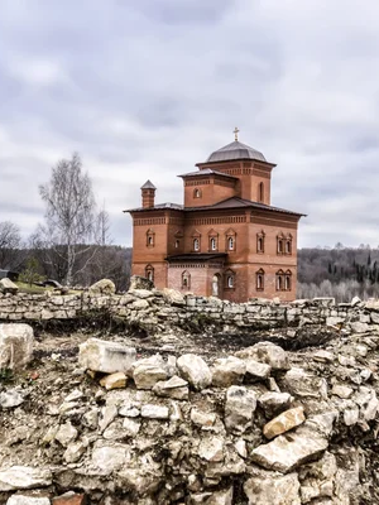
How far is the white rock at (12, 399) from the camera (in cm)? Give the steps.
Edges: (0, 395), (26, 395)
True size ≈ 25.6 cm
Apparent size = 26 − 0 = 26 px
Focal length ≈ 500 px
Distance from the camera = focal length × true size ÷ apparent size = 500 × 25.6 ÷ 26 = 492.3 cm
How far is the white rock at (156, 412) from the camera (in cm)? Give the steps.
Edges: (140, 410), (169, 413)
True size ≈ 25.5 cm
Apparent size = √((169 − 140)² + (413 − 410)²) = 29 px
Distance from the camera = focal length × true size ÷ apparent size = 500 × 25.5 ÷ 29 = 439.7 cm
